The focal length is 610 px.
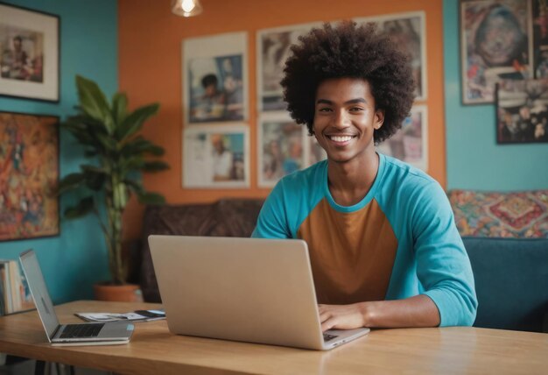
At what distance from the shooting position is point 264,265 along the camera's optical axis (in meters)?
1.25

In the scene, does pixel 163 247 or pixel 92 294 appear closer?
pixel 163 247

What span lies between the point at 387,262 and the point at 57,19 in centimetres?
331

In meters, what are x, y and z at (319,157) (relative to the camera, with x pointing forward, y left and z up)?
(4.12, -0.30, 0.20)

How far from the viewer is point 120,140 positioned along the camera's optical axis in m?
4.18

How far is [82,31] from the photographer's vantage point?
442cm

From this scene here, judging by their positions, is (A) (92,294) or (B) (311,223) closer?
(B) (311,223)

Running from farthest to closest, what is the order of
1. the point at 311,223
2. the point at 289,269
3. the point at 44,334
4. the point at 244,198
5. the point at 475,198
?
the point at 244,198
the point at 475,198
the point at 311,223
the point at 44,334
the point at 289,269

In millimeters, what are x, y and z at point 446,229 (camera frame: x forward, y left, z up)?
(1643, -460, -111)

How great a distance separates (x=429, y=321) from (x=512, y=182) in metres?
2.38

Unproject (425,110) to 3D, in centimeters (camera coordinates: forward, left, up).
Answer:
(380, -94, 47)

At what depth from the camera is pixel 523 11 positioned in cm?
354

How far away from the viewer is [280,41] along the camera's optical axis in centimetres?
421

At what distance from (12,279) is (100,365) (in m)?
1.00

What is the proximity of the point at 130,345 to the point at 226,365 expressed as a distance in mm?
297

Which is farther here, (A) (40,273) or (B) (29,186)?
(B) (29,186)

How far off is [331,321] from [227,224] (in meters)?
2.75

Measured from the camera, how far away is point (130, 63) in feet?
15.6

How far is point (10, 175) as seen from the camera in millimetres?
3814

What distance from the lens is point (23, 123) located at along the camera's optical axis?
3908mm

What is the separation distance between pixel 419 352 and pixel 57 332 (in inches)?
33.6

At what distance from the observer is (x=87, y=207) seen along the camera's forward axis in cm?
416

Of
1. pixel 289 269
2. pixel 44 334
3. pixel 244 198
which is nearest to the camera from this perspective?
pixel 289 269
